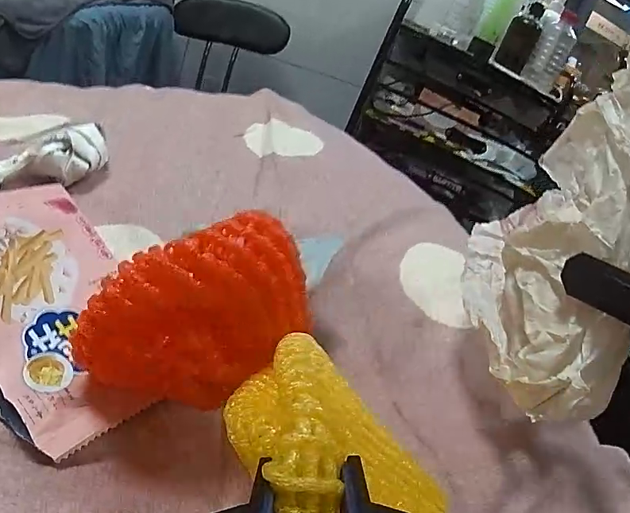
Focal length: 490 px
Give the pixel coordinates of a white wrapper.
(48, 165)
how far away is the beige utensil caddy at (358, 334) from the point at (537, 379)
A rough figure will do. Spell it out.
no beige utensil caddy visible
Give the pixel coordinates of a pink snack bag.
(9, 285)
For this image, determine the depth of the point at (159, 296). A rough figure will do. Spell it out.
fourteen centimetres
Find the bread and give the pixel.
no bread in this image
